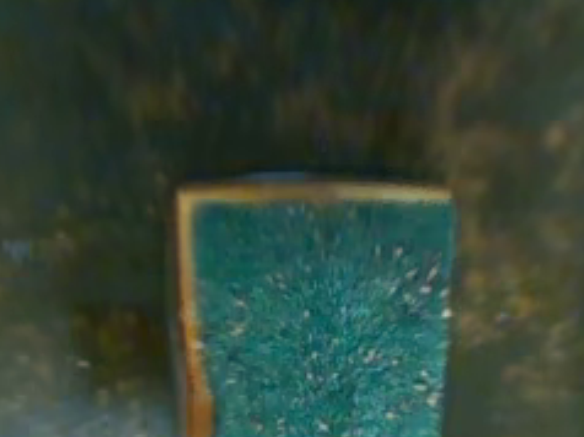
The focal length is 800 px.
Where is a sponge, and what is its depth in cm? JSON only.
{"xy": [322, 408], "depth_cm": 15.1}
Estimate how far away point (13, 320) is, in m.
0.170
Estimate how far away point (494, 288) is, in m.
0.185
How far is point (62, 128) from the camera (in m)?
0.170
